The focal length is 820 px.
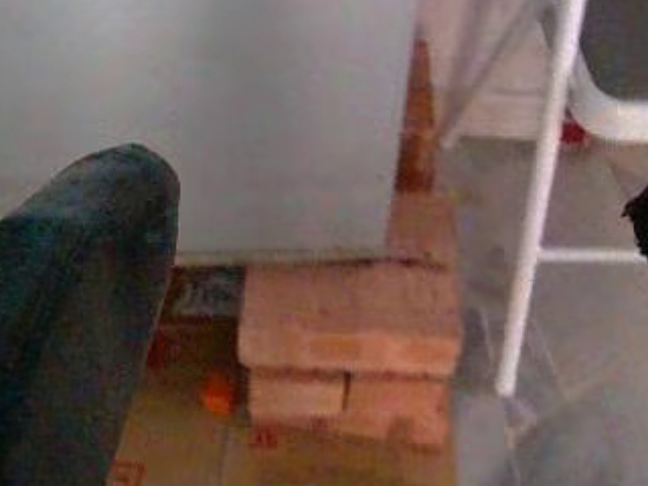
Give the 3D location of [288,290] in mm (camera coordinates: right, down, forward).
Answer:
(-32, 43, 773)

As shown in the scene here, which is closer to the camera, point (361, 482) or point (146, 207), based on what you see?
point (146, 207)

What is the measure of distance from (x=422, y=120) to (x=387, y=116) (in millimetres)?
308

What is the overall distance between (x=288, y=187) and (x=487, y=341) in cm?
38.7

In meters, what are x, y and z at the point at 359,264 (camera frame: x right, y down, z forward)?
(0.035, 0.019, 0.794)

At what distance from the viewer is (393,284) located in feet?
2.58

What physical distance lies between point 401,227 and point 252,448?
10.85 inches

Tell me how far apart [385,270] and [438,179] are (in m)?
0.38

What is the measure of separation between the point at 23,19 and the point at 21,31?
0.01 meters

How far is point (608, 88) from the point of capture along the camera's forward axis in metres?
0.68

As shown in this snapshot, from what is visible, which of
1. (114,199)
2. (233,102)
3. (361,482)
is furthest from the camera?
(361,482)

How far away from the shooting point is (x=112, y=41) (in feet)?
1.88

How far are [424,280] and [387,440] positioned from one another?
19.2 cm

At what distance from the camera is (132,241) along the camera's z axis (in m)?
0.09

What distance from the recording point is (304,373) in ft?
2.61

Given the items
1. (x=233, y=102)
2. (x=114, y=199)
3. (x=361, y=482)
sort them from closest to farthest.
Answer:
(x=114, y=199) → (x=233, y=102) → (x=361, y=482)

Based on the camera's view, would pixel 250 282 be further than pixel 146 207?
Yes

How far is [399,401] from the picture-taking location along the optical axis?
82.5 centimetres

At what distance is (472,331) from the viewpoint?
981mm

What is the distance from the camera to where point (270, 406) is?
82.4cm

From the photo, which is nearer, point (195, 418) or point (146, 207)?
point (146, 207)

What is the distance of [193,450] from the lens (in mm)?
870

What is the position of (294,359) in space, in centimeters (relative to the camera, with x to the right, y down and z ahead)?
(-2.6, 10.6, 77.8)
